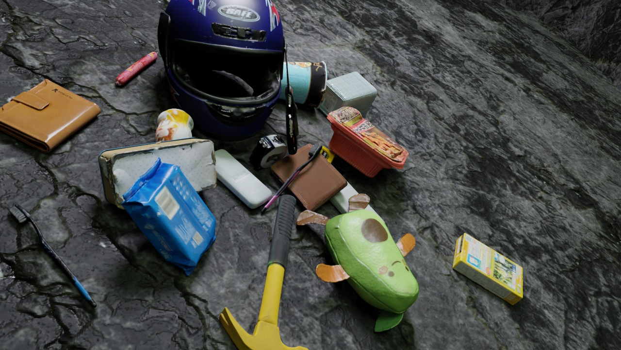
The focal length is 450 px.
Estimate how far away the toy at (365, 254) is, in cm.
74.9
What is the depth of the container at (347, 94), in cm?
108.0
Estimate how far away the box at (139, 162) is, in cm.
69.6
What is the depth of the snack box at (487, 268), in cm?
88.8
